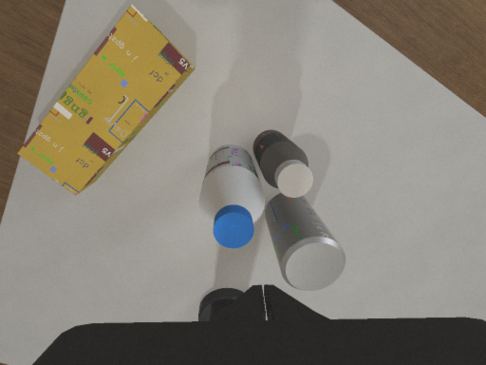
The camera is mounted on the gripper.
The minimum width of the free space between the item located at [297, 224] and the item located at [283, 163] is 1.6 inches.
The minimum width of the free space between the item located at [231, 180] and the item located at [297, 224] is 1.6 inches.
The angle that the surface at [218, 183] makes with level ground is 62°.
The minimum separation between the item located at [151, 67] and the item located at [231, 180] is 3.2 inches.
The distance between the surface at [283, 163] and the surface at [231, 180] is 1.8 inches.
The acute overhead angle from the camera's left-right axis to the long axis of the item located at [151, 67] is 44°.
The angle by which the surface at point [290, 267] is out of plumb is 88°.
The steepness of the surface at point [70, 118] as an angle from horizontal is 0°.
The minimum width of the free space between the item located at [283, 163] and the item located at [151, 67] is 4.2 inches.
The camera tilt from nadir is 21°.
